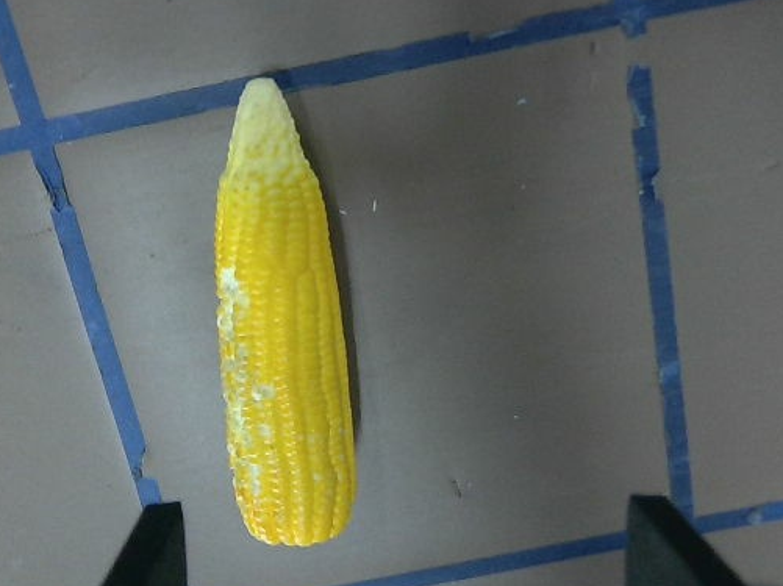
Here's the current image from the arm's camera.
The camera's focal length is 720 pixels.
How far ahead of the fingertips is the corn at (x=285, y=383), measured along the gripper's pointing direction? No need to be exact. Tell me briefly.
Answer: The axial distance from the jaws to the corn at (x=285, y=383) is 11 cm.
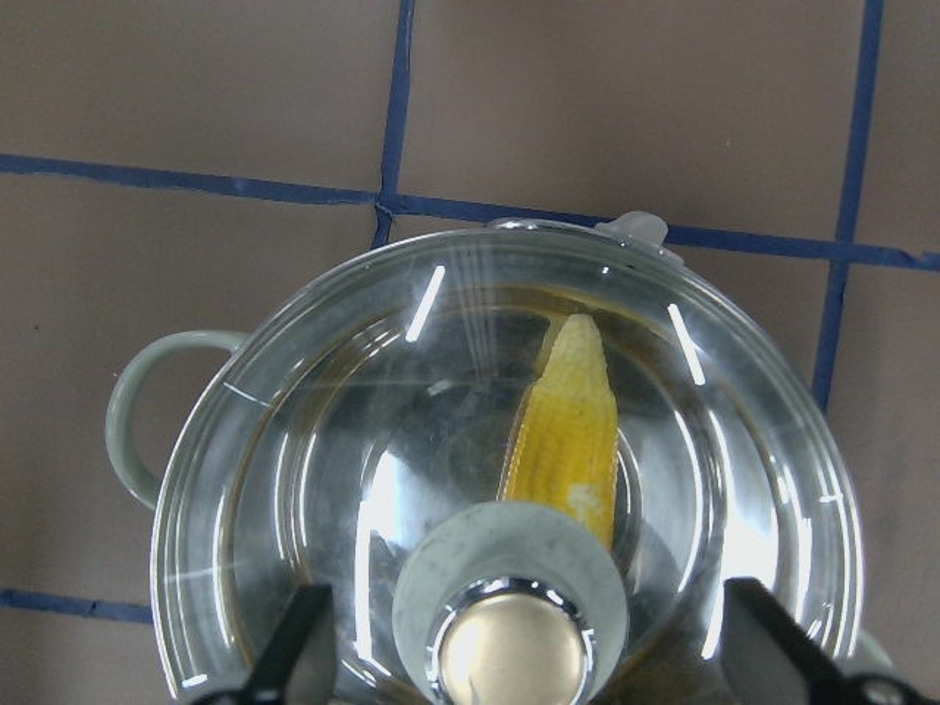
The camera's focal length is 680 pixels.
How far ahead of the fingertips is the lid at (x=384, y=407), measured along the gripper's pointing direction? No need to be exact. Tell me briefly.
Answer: The axial distance from the jaws to the lid at (x=384, y=407) is 16 cm.
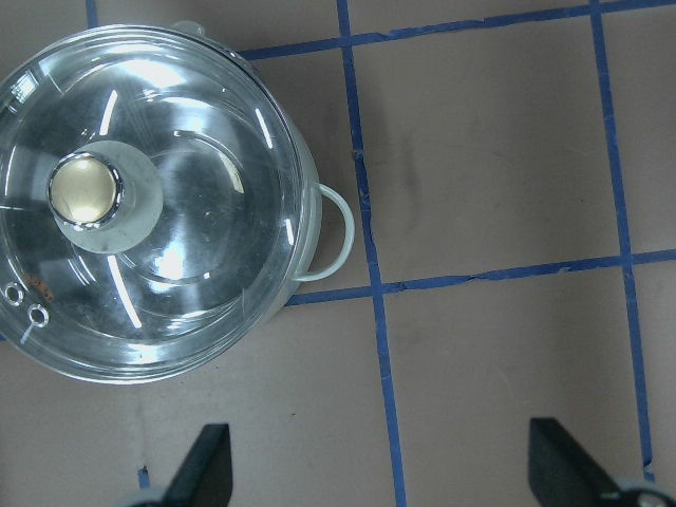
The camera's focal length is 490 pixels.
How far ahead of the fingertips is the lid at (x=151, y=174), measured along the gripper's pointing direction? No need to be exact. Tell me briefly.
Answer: The axial distance from the jaws to the lid at (x=151, y=174) is 15 cm.
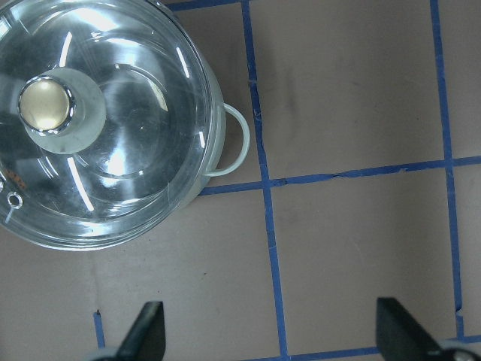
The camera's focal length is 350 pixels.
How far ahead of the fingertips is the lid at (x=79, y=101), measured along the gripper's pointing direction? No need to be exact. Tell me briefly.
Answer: The axial distance from the jaws to the lid at (x=79, y=101) is 12 cm.
